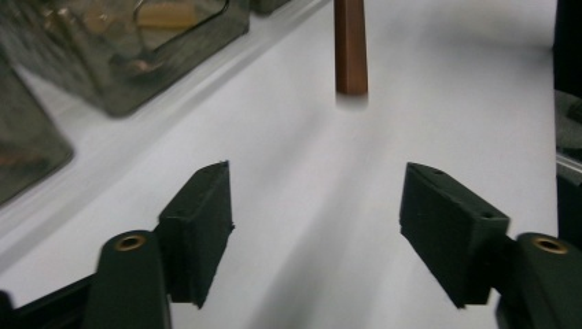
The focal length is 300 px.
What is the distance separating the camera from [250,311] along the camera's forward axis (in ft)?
0.437

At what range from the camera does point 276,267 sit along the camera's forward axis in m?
0.146

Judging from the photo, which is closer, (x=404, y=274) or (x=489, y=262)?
(x=489, y=262)

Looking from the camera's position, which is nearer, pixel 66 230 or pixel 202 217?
pixel 202 217

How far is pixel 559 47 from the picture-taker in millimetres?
297

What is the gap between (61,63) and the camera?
177 millimetres

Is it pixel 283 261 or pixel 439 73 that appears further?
pixel 439 73

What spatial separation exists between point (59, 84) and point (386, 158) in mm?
225

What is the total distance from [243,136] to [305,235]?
78 mm

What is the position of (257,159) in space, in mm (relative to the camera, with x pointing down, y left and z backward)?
(-3, 21, -186)

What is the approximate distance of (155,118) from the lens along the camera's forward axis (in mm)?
198

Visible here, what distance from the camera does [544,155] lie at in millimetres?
212

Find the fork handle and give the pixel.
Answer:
(350, 47)

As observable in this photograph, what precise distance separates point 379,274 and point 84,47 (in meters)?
0.193

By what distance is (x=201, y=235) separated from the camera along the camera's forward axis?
71 mm

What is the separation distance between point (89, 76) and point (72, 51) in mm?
15

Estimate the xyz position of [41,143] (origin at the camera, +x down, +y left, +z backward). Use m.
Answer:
(-0.011, 0.129, -0.153)

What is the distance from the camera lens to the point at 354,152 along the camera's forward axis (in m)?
0.197
